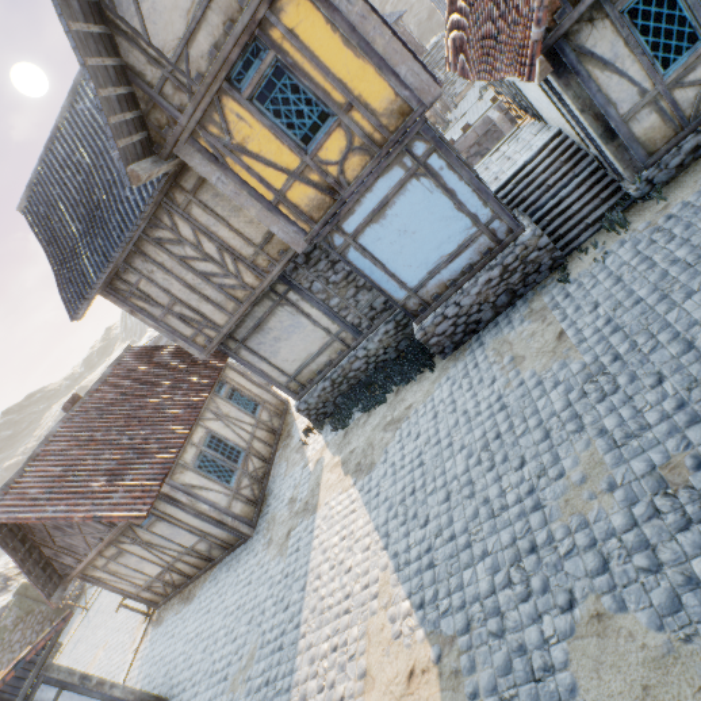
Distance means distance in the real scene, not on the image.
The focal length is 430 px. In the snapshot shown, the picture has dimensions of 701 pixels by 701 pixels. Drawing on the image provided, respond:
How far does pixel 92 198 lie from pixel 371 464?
9.03 m

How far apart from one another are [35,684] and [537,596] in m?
10.7

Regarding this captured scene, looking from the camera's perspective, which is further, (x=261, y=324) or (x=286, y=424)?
(x=286, y=424)

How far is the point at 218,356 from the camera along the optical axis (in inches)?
648

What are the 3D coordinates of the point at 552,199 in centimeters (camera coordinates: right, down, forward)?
(429, -320, 889)

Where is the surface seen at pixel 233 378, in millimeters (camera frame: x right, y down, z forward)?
(-4256, 997, 16126)

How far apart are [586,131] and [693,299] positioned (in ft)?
12.0

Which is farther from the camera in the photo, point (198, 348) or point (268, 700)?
point (198, 348)

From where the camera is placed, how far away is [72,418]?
14.2m

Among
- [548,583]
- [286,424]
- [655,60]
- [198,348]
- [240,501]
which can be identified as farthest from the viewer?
[286,424]

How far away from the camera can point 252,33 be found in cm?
697

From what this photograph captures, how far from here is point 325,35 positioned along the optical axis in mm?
6972

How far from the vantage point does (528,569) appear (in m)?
5.47

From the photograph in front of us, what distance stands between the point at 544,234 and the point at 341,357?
246 inches

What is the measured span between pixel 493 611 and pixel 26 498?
11897 mm

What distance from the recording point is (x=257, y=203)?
28.2ft

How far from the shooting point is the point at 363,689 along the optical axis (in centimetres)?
647

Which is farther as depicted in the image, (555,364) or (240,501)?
(240,501)

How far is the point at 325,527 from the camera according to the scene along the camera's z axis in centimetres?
988

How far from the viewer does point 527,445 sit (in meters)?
6.61

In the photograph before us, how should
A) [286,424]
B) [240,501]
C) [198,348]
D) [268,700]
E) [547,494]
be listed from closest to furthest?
[547,494]
[268,700]
[198,348]
[240,501]
[286,424]

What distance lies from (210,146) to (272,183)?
1.25 m

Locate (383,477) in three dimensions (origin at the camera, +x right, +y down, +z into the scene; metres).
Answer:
(0.72, 2.66, 9.20)
